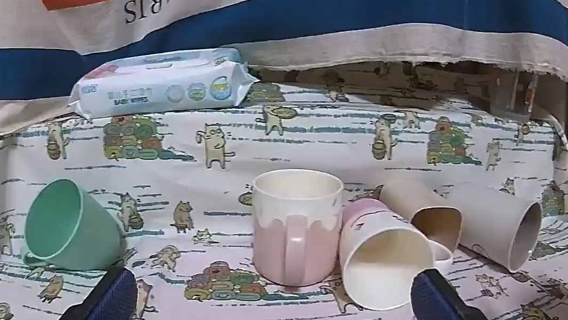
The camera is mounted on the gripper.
If the picture were rotated 270 degrees clockwise, would the white mug @ column 384, row 253 appear below or above the green cup @ column 53, row 236?
[A] below [B] above
-> B
Does the pink mug @ column 295, row 205 sit sideways between the green cup @ column 53, row 236 and the image's right edge?
[A] no [B] yes
-> B
If the white mug @ column 384, row 253 swapped spots with whatever lies at the centre of the frame, would the white mug @ column 384, row 253 head left or right?
[A] left [B] right
-> A
If I put my fingers on the right side of the beige cup @ column 405, row 192, from the camera's view, are they between the beige cup @ column 405, row 192 and the pink mug @ column 295, row 205?
[A] no [B] yes
-> A
